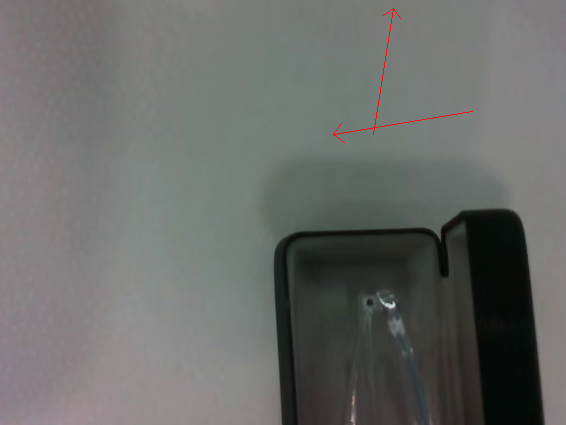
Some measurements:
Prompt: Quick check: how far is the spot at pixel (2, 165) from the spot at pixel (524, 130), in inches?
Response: 8.5 in

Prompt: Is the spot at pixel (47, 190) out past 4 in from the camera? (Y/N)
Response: Y

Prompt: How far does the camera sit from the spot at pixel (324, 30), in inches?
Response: 9.5 in

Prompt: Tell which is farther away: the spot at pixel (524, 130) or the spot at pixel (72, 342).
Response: the spot at pixel (524, 130)

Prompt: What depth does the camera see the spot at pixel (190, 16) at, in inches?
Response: 9.0 in

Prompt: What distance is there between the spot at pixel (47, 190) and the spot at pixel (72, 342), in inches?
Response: 2.2 in

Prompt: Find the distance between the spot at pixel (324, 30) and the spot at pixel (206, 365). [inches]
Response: 5.7 in

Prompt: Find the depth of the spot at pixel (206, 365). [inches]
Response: 8.7 in

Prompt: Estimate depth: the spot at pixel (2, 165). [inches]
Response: 8.1 in

